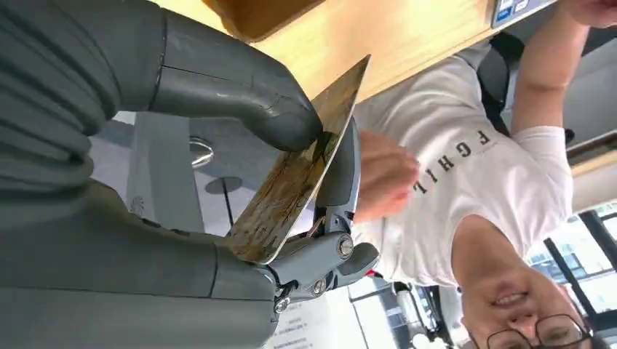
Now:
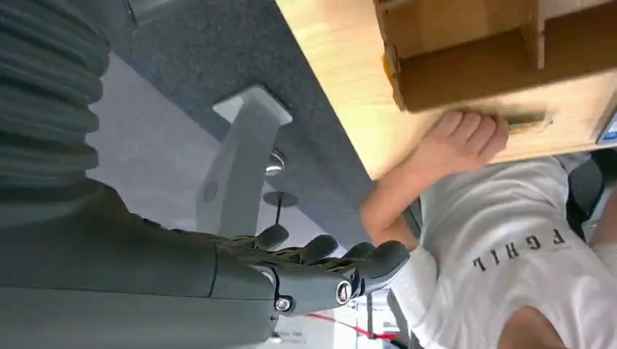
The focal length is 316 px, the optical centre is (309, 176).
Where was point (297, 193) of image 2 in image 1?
[238, 173]
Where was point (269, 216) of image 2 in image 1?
[218, 205]
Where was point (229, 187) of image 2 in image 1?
[154, 194]
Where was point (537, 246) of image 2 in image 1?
[468, 152]
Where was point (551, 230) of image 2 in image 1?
[476, 132]
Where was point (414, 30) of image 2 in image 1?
out of view
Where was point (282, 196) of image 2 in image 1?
[225, 182]
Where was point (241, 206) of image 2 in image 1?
[175, 209]
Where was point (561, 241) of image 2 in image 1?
[487, 140]
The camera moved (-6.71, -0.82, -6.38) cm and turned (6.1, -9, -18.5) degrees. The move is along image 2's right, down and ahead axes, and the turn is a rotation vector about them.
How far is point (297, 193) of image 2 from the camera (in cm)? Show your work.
In image 1: (238, 173)
Lens distortion: small
Without the rotation = (238, 173) rotated by (-6.1, 9, 18.5) degrees = (287, 192)
Parallax in x = 287 - 297 = -10 px
Pixels from centre = 287 - 309 = -22 px
Depth = (focal length * move right - pixels from centre * move ahead) / parallax = (316 * (-6.71) - (-22) * (-6.38)) / (-10) = (-2120.36 - 140.36) / (-10) = -2260.72 / (-10) = 226.1 cm
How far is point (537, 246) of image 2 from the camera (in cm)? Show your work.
In image 1: (468, 152)
Lens distortion: small
Without the rotation = (468, 152) rotated by (-6.1, 9, 18.5) degrees = (530, 250)
Parallax in x = 530 - 537 = -7 px, too small to triangulate
Depth by eye: about 67.1 cm
